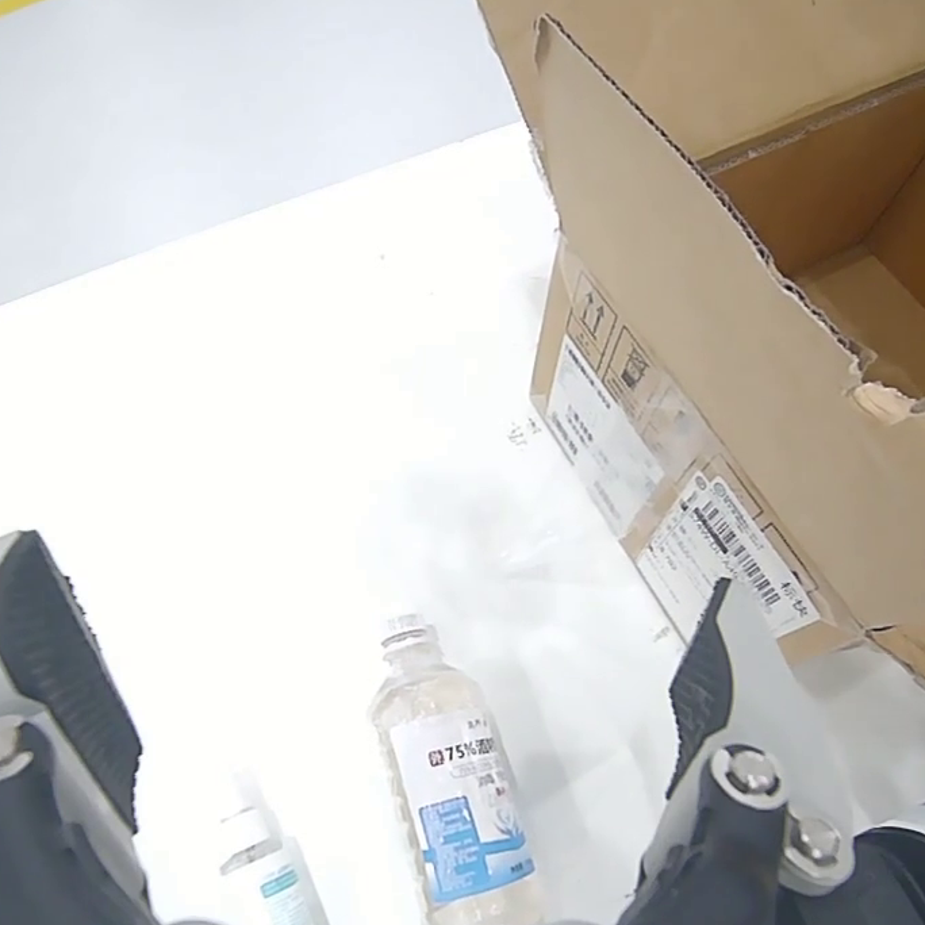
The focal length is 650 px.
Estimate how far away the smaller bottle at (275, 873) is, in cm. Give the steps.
Physical size ≈ 4.2 cm
Edge pixels: (229, 890), (302, 864)
Size in the image = √((302 − 229)² + (890 − 864)²) = 77 px
Distance = focal length × physical size / size in the image = 650 × 4.2 / 77 = 35.5 cm
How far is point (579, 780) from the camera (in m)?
0.390
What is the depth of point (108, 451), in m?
0.486
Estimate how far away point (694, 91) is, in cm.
31.3
